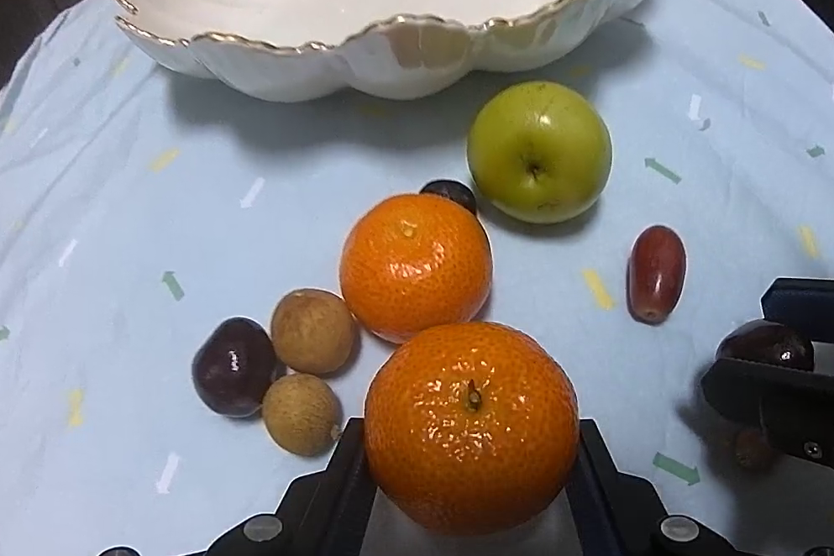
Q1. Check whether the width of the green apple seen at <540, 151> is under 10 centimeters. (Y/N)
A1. Y

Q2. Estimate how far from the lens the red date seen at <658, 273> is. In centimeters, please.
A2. Close to 15.6 centimeters.

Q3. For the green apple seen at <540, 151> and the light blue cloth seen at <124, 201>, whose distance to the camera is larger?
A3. The light blue cloth.

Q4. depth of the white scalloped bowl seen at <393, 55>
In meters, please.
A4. I'd say 0.149 meters.

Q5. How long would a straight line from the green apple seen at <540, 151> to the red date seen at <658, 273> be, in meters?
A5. Roughly 0.053 meters in a straight line.

